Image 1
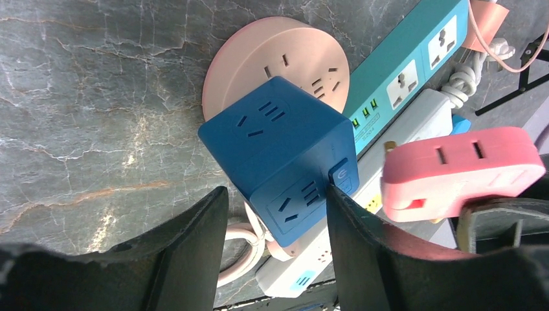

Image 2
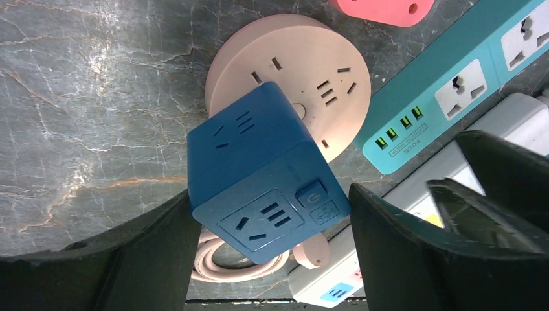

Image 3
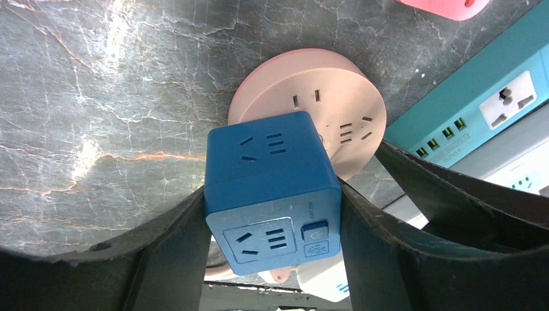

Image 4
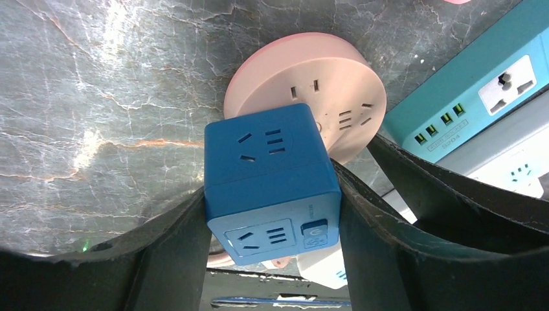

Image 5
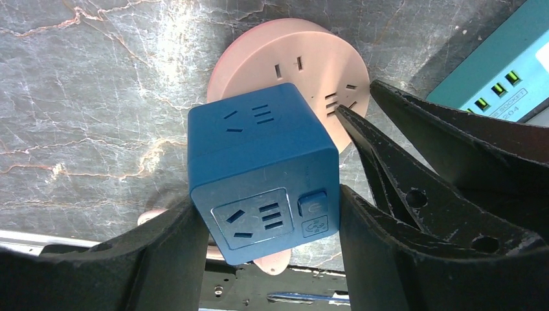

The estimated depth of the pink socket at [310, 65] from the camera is 15 centimetres.
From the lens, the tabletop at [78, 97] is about 19 centimetres away.
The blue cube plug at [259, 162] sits 10 centimetres from the camera.
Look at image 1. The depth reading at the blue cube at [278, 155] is 12 centimetres.
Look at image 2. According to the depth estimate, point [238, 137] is 13 centimetres from the camera.
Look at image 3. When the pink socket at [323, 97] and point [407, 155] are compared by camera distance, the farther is point [407, 155].
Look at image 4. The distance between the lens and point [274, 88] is 14 centimetres.
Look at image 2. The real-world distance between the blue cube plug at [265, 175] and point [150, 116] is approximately 10 centimetres.
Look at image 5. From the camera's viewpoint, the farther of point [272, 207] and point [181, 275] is point [272, 207].
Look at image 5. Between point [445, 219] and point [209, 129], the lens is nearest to point [445, 219].
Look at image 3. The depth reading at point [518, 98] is 19 centimetres.
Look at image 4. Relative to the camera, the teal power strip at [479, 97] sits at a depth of 19 centimetres.
